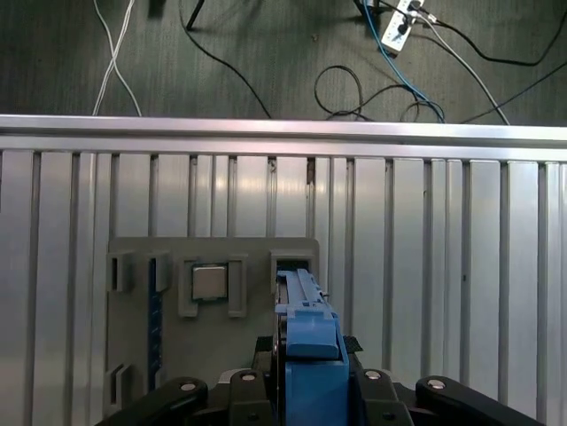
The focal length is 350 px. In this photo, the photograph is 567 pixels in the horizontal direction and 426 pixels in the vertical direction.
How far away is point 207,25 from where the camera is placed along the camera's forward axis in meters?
1.211

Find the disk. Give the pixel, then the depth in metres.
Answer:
(306, 306), 0.147 metres

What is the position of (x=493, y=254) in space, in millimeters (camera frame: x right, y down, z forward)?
(219, 38, 359)

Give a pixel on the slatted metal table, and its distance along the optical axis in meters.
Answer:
(443, 266), 0.358 meters

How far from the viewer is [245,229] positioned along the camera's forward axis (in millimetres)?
355

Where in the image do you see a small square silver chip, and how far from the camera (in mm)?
(211, 284), 336 mm

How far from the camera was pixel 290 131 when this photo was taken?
35.6 cm

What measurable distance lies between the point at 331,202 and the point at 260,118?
916 millimetres

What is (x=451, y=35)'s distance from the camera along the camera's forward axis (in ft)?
4.013

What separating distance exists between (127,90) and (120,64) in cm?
9.7

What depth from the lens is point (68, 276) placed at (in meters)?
0.352

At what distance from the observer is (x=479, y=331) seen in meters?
0.357

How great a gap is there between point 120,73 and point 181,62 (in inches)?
8.50

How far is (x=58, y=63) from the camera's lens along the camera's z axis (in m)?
1.212

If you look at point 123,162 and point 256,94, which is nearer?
point 123,162

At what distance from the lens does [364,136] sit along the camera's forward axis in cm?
35.9

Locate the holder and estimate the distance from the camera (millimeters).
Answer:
[142, 253], 344 millimeters

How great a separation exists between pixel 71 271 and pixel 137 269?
0.245 ft

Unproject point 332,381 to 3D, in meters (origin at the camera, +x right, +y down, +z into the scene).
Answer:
(0.017, 0.055, 0.117)

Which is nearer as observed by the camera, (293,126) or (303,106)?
(293,126)

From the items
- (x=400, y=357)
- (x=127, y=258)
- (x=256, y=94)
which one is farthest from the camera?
(x=256, y=94)
